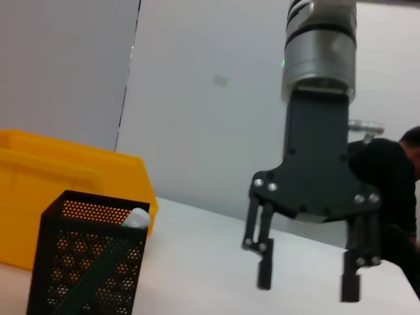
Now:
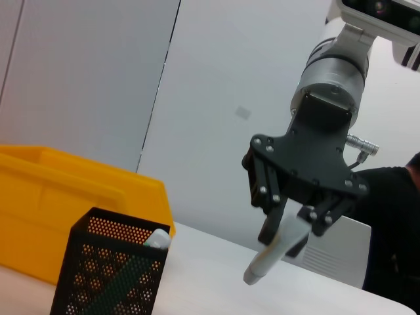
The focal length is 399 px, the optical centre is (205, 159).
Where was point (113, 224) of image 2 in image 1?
[90, 206]
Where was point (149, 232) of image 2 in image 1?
[128, 212]
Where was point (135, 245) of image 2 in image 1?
[113, 226]
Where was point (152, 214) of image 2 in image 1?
[132, 192]
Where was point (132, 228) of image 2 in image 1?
[109, 208]
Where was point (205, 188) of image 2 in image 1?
[186, 162]
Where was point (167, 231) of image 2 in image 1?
[146, 210]
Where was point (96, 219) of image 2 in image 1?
[70, 202]
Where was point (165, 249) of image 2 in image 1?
[145, 228]
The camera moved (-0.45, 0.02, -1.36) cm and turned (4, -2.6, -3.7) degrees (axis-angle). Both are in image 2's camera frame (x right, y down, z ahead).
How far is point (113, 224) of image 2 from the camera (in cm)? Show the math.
Same point in image 1: (90, 206)
Lens distortion: small
Corrected for the turn = (90, 206) rotated by (-4, 2.6, 3.7) degrees = (105, 227)
Disparity in x = 105 - 113 = -8 px, too small to triangulate
Depth ~ 35.5 cm
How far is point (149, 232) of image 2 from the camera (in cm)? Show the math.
Same point in image 1: (128, 212)
Lens distortion: small
Corrected for the turn = (128, 212) rotated by (-4, 2.6, 3.7) degrees = (142, 236)
Disparity in x = 142 - 149 = -7 px, too small to triangulate
Depth ~ 35.7 cm
